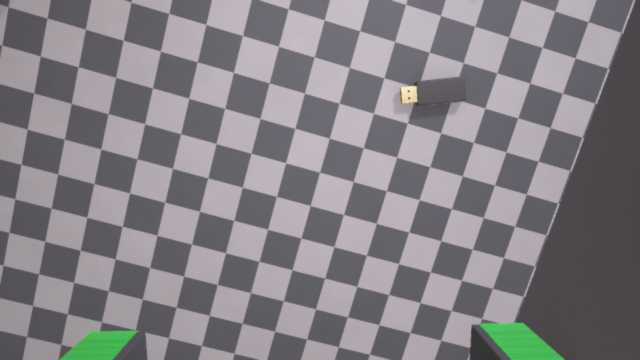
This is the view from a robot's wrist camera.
Operator: Distance from the end of the fingers to the USB stick, please.
a. 48 millimetres b. 103 millimetres c. 22 millimetres d. 222 millimetres
Robot: d.
Operator: Which of pixel (324,336) and pixel (7,118) sits nearer to my fingertips?
a. pixel (7,118) b. pixel (324,336)
Robot: b.
Operator: Relative to where the hand is now, is pixel (113,153) left or right?
a. left b. right
Robot: a.
Operator: Would a 100 millimetres advance of the TCP along its approach vector fall short of pixel (113,153)?
a. Yes b. No
Robot: a.
